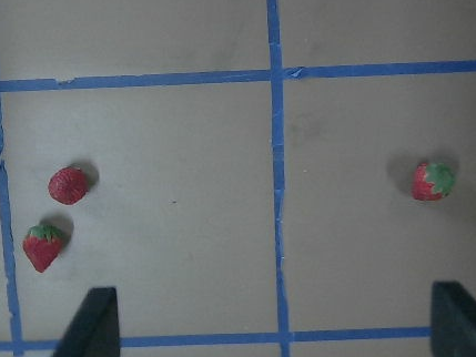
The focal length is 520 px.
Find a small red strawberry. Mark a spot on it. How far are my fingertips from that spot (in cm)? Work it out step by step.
Where the fingertips would meet: at (271, 297), depth ≈ 16.0 cm
Small red strawberry: at (434, 179), depth ≈ 42.5 cm
Forward = object depth − fingertip depth = 42.5 − 16.0 = 26.5 cm
Right of the fingertips ≈ 15.5 cm
Down from the fingertips ≈ -0.2 cm
Total distance = √(forward² + right² + down²) = √(26.5² + 15.5² + (-0.2)²) = 30.7 cm
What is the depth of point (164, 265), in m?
0.463
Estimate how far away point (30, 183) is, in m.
0.456
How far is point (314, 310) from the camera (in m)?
0.466
